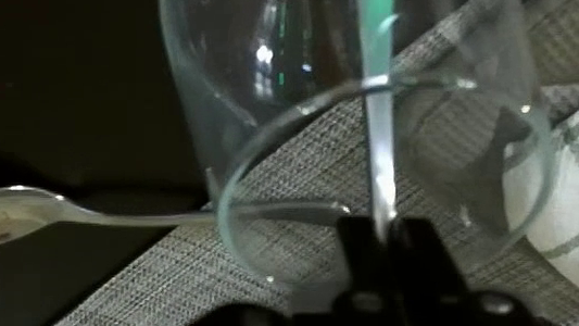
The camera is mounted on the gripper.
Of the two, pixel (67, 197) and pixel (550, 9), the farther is pixel (67, 197).
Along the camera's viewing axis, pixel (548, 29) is 0.272 m out.
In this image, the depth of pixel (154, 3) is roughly 0.251 m.
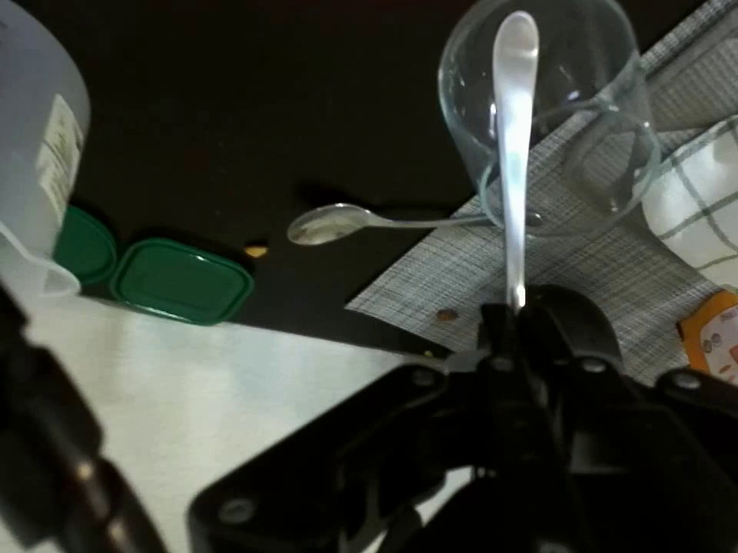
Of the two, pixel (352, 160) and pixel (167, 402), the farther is pixel (167, 402).
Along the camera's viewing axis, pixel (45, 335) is 0.448 m out.
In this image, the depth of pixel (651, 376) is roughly 0.578 m.
